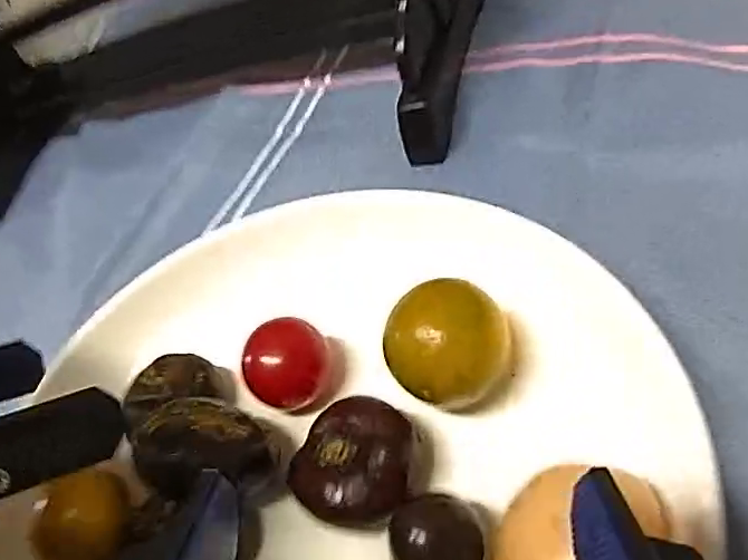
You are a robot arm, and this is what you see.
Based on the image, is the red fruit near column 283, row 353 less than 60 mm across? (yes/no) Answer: yes
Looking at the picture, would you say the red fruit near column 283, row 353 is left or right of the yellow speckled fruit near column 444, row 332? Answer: left
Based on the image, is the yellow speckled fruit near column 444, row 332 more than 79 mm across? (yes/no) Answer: no
